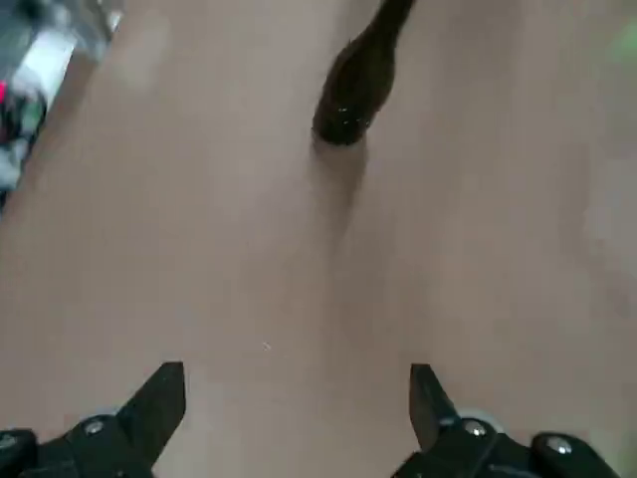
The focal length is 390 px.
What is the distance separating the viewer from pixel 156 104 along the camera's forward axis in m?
0.57

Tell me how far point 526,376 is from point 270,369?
1.319 feet

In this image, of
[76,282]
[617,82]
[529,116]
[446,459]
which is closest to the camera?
[446,459]

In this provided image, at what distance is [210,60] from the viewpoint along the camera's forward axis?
0.60m

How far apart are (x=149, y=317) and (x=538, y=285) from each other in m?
0.60

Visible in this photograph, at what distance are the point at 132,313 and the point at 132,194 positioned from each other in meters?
0.17

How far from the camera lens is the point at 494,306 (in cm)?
61.5

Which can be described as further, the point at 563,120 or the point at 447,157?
the point at 563,120

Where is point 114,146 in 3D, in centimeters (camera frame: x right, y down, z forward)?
(-29.4, -14.0, 54.9)

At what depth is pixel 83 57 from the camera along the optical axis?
1.843ft

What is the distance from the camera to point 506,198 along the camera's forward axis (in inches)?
25.69

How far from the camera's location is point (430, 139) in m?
0.65

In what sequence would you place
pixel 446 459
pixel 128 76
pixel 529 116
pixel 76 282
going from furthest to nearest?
pixel 529 116
pixel 128 76
pixel 76 282
pixel 446 459

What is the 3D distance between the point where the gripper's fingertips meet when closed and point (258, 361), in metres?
0.41

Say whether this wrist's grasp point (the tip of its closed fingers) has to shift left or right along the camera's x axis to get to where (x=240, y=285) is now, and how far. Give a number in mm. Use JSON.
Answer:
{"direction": "left", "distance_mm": 105}

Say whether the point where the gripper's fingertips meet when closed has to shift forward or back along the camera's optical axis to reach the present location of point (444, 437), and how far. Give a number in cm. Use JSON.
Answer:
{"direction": "back", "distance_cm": 6.1}

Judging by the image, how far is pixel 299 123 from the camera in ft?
1.99

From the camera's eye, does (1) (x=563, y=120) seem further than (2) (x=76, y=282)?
Yes

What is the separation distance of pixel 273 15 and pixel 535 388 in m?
0.73

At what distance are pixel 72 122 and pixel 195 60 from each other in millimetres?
201

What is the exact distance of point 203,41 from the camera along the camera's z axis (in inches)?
23.61

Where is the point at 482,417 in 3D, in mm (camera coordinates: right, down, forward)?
(246, 263, 582)

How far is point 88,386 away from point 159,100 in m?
0.41

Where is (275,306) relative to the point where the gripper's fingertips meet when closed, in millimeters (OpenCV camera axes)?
(-56, 38, 398)

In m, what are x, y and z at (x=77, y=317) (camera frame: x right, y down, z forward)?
(-0.320, 0.096, 0.504)

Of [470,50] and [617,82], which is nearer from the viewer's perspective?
[470,50]

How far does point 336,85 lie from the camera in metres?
0.50
